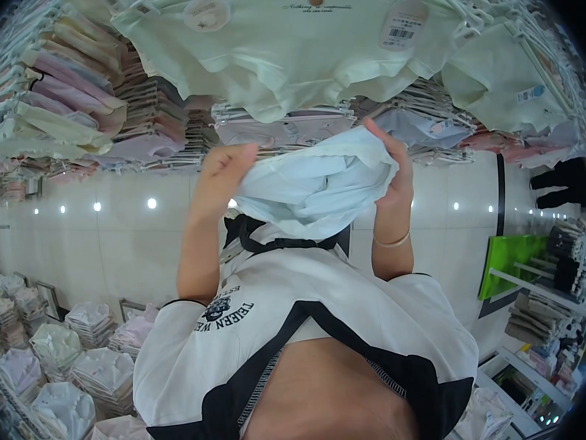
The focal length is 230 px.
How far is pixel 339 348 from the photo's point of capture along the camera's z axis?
0.184 meters

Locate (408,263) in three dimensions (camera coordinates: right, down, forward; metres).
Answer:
(0.182, 0.068, 0.317)

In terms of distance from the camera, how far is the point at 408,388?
0.411ft

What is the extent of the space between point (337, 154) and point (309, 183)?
0.053 meters

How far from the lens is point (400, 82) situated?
21.3 centimetres

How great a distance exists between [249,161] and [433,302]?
0.272 meters

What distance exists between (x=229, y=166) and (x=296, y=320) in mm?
156

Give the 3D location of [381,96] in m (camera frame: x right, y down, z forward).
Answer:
(0.116, -0.158, 0.240)

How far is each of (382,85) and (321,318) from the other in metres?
0.264

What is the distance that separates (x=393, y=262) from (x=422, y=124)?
0.377 metres

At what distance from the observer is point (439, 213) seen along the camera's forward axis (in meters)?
1.323

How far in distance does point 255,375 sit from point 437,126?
0.637 m

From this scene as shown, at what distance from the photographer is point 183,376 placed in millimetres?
149

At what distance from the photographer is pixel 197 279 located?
29.1 centimetres

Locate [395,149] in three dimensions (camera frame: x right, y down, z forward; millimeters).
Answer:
(102, -69, 197)

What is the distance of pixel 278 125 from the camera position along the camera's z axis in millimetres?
440

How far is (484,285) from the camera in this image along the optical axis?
1.451m

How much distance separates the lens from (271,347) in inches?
6.86
